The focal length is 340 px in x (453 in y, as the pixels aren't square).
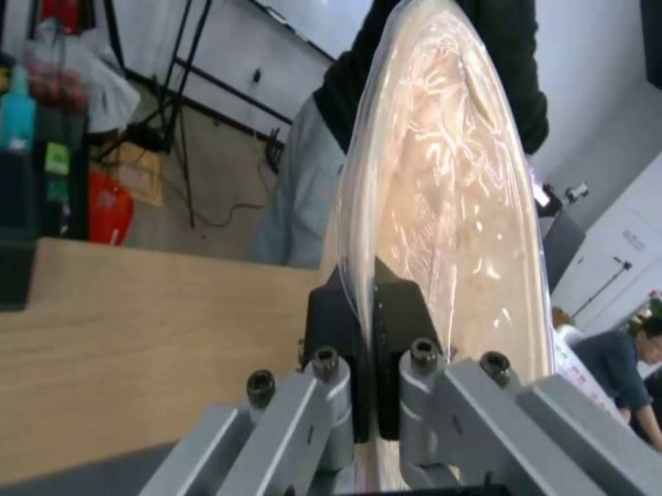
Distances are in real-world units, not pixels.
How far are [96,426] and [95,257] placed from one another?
197mm

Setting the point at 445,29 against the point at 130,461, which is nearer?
the point at 445,29

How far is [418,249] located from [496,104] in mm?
82

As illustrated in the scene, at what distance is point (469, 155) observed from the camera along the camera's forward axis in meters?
0.20

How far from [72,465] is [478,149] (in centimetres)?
42.7

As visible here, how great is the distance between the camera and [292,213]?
1.02 m

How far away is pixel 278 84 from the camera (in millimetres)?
2899

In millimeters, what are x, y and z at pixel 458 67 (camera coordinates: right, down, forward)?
(72, -79, 186)

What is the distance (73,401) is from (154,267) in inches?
7.65

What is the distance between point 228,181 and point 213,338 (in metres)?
1.78

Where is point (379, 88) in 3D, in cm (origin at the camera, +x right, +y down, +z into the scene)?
(2.0, -5.1, 13.5)

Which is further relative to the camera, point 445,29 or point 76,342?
point 76,342

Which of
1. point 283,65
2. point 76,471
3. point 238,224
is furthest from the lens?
point 283,65

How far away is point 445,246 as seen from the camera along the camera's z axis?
19.3 centimetres

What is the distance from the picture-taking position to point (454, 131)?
7.58 inches

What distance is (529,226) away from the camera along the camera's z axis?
195 mm

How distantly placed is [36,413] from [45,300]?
4.47 inches

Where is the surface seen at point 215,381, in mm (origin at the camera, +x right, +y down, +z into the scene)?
(-164, 137, 480)

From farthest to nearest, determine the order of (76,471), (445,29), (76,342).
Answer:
(76,342)
(76,471)
(445,29)

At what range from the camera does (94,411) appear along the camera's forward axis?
0.37 meters

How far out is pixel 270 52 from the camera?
272.1 centimetres

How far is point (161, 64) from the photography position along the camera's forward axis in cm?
236.6
